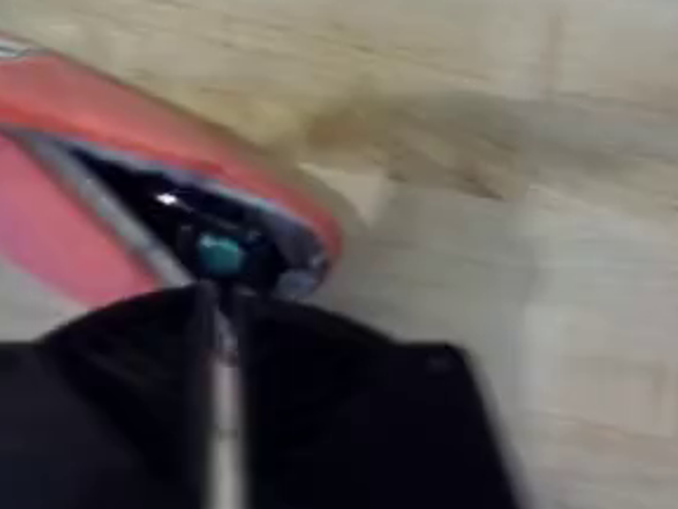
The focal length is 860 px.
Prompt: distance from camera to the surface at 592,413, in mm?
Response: Roughly 417 mm

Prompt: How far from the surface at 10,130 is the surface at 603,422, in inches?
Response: Roughly 11.5 in

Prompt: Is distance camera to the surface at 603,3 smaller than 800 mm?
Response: Yes

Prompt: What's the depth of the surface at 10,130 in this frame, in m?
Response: Roughly 0.314 m

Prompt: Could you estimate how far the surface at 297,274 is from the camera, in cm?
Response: Roughly 35.7 cm

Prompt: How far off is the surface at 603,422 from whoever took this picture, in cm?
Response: Roughly 41.7 cm

